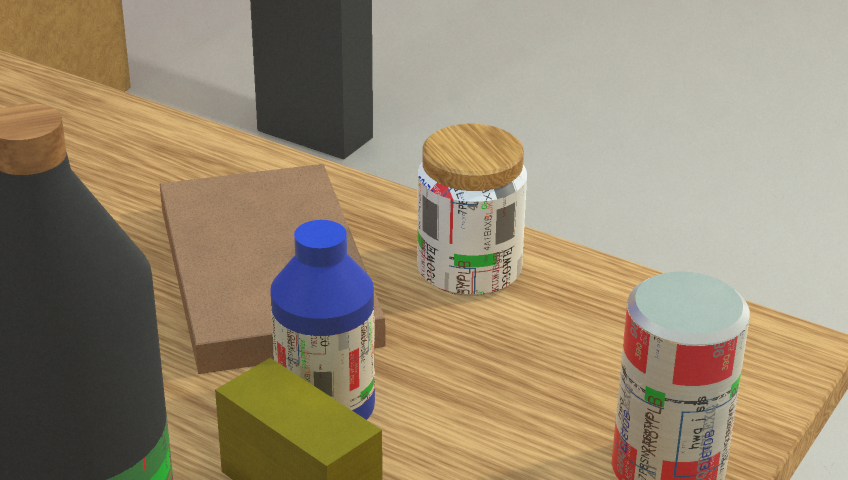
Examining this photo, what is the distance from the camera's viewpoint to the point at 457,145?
3.412 ft

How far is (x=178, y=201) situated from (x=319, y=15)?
1262 mm

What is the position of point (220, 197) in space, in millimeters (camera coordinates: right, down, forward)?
(-145, -30, 1125)

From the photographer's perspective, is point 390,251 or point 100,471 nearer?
point 100,471

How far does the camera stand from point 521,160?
103.2 centimetres

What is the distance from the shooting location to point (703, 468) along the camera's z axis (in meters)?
0.880

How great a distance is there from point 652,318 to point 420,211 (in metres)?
0.253

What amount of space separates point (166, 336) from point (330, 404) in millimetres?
194

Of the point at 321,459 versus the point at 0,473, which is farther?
the point at 321,459

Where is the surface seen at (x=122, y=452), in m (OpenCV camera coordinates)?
(-0.130, 0.092, 0.681)

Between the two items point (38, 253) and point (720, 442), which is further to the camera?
point (720, 442)

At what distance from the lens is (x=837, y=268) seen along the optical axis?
2223 millimetres

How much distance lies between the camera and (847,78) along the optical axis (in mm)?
2709

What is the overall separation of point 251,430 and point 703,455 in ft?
0.823

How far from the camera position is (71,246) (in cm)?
63.6

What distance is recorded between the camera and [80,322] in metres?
0.638

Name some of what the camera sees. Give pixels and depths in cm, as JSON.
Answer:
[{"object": "bottle", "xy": [326, 317], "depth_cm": 89.9}, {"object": "jar", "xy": [471, 209], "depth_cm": 102.3}]

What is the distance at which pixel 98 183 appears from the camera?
46.67 inches
